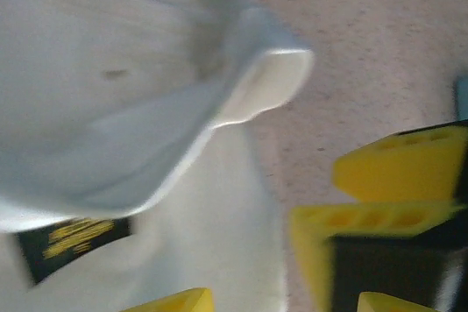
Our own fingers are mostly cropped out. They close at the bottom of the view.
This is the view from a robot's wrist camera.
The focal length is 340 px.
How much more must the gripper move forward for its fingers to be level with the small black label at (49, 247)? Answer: 32 mm
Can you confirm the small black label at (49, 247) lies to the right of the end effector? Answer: no
